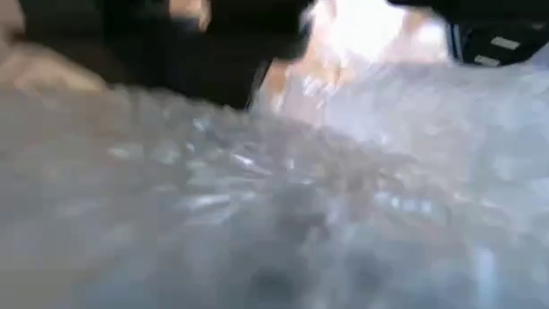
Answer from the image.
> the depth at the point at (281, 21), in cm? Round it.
8 centimeters.
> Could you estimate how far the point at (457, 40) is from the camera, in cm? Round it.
42 centimeters.
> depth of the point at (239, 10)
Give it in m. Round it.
0.08 meters.
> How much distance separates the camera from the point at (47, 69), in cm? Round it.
26 centimeters.
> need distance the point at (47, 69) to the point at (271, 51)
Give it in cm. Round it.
27 centimeters.
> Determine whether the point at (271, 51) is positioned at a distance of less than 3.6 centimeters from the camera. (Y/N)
N.
